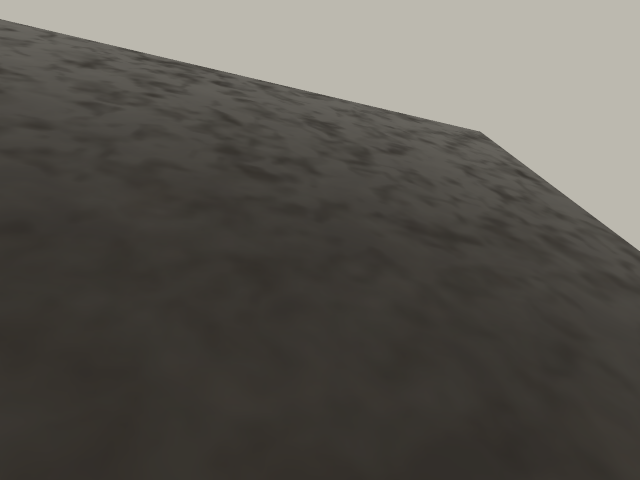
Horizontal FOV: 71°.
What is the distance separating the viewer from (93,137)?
0.322 m

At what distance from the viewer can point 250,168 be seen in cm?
34.2

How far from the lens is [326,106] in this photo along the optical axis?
599 millimetres

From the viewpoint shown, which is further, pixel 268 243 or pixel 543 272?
pixel 543 272

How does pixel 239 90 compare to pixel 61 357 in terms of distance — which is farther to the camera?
pixel 239 90

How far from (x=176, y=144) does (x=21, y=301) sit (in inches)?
8.01

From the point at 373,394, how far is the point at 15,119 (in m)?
0.311

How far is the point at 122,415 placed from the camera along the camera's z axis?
139 millimetres

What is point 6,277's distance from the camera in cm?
17.9

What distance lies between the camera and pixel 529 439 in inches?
6.69

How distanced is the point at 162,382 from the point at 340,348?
0.236ft

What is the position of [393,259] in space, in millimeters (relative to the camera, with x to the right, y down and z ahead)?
(44, 12, 269)

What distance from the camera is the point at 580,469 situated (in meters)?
0.163

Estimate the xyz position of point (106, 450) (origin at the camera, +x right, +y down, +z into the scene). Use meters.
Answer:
(-0.061, 0.060, 0.128)

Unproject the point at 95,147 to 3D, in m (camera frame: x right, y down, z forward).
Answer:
(-0.153, -0.063, 0.307)

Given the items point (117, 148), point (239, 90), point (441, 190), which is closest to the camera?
point (117, 148)

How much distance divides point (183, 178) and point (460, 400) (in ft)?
0.707

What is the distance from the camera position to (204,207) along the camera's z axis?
0.269 metres

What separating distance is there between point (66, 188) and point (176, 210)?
0.198 ft

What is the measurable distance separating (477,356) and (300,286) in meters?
0.089

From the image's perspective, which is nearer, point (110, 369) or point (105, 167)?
point (110, 369)

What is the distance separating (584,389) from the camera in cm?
20.4

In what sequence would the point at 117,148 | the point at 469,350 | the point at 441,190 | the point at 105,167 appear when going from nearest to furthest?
the point at 469,350, the point at 105,167, the point at 117,148, the point at 441,190
